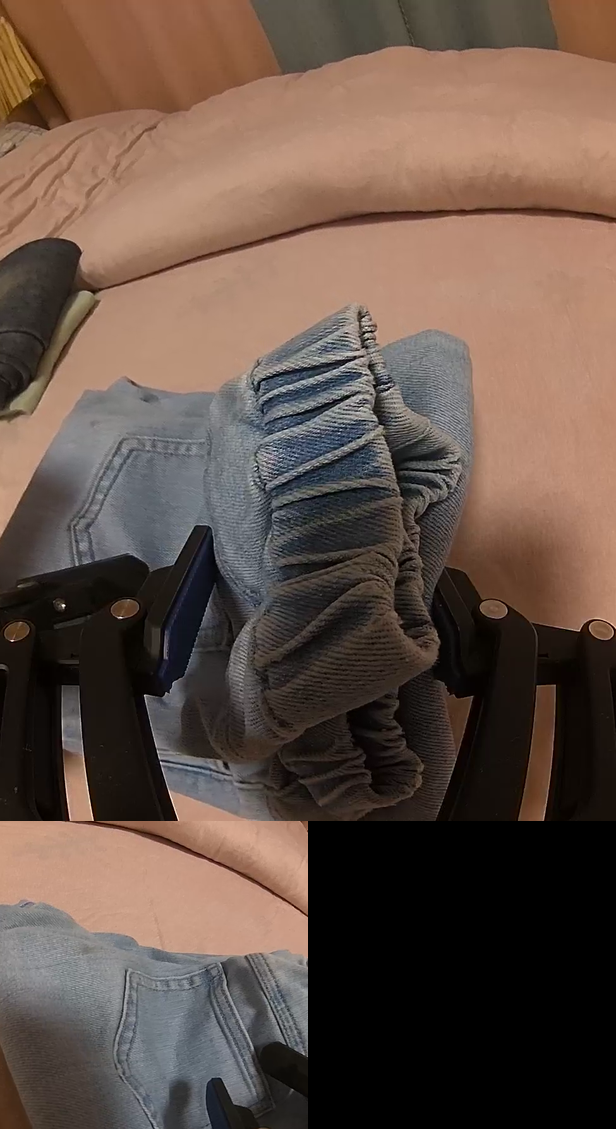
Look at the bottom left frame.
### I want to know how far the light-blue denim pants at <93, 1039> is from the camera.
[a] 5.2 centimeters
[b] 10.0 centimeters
b

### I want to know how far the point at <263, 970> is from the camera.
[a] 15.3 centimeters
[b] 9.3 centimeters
a

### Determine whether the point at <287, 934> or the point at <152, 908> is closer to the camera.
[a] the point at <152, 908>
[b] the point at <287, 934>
a

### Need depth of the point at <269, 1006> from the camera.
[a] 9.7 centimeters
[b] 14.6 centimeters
b

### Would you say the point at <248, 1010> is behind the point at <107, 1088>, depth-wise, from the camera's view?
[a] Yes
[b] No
a

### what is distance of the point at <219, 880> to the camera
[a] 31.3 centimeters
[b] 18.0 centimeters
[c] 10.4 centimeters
a

